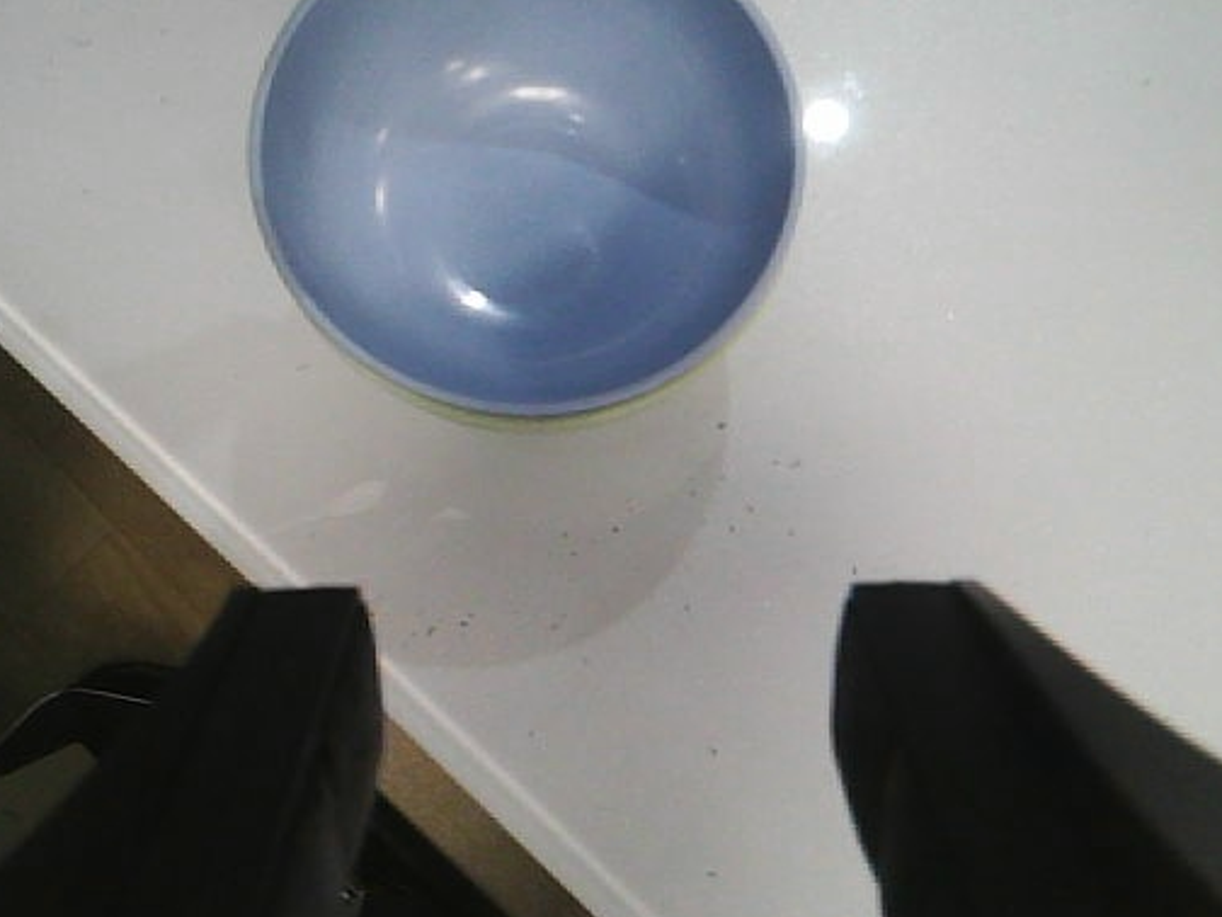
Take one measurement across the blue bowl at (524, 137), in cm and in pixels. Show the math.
Actual size ≈ 13.4 cm
Edge pixels: (252, 188), (795, 128)
Size in pixels = √((795 - 252)² + (188 - 128)²) = 546 px
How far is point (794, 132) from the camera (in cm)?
29.5
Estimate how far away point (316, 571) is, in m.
0.328
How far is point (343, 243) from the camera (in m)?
0.313
